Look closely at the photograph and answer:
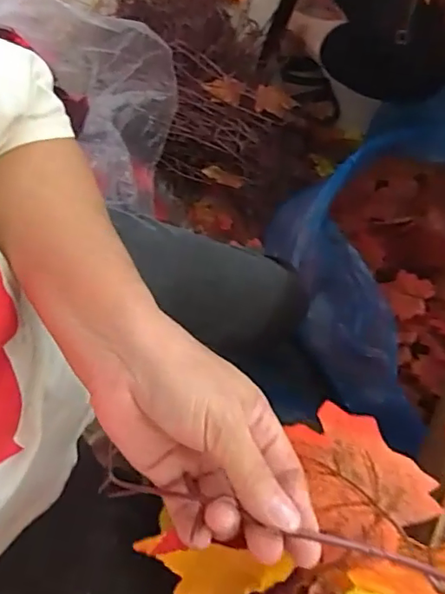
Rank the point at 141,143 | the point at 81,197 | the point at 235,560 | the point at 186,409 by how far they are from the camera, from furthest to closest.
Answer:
the point at 141,143 > the point at 235,560 > the point at 81,197 > the point at 186,409

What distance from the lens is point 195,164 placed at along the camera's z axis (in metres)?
1.002

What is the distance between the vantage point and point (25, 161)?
0.302 meters

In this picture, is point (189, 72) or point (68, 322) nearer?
point (68, 322)

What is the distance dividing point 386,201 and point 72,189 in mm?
805

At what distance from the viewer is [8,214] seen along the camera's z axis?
296 mm

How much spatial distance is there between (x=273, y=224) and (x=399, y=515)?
2.237 feet

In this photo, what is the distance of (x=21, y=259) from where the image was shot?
0.296 m

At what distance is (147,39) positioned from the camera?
0.828 meters

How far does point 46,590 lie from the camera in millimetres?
523

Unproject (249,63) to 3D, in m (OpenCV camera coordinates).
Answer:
(0.056, -0.521, 1.111)

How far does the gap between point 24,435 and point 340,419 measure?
0.218 meters

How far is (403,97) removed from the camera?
0.848 meters

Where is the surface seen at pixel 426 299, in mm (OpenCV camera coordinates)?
(336, -11, 954)

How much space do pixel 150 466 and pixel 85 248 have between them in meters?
0.121

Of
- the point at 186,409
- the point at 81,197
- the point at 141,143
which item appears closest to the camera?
the point at 186,409

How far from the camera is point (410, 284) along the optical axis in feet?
3.210

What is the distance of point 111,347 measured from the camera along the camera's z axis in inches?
10.60

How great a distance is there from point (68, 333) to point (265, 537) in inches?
5.29

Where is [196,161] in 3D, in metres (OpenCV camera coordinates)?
(-0.055, -0.270, 0.998)

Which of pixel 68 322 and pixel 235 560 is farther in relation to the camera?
pixel 235 560

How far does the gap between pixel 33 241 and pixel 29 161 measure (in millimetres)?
51
